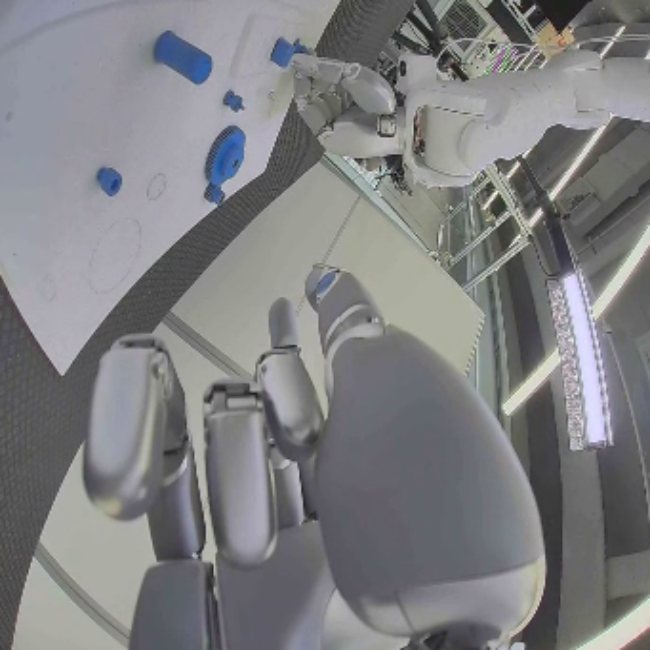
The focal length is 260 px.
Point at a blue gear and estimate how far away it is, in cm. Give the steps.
Position in the image: (227, 153)
Endpoints: (215, 188), (236, 126)
Size in pixels = sqrt((236 - 215)**2 + (188 - 126)**2) = 65 px
Real size ~ 6.4 cm
Depth = focal length * real size / size in pixels = 260 * 6.4 / 65 = 25.6 cm
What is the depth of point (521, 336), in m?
2.123
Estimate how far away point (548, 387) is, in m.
1.821
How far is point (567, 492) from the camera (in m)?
1.397
